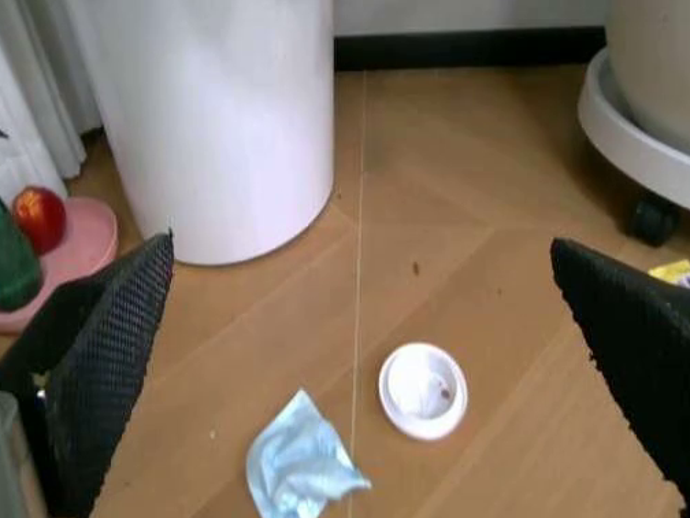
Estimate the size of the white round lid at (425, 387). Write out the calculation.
Physical size ≈ 10.5 cm
Opposite edges: (392, 421), (453, 360)
Size in pixels = √((453 − 392)² + (421 − 360)²) = 86 px
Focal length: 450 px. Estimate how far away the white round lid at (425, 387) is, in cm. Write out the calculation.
Distance from the camera = focal length × physical size / size in pixels = 450 × 10.5 / 86 = 54.9 cm
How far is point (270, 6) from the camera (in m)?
0.555
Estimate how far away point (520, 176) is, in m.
0.828
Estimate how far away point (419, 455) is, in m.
0.523
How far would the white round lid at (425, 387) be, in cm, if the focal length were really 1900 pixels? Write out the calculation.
Distance from the camera = focal length × physical size / size in pixels = 1900 × 10.5 / 86 = 232.0 cm
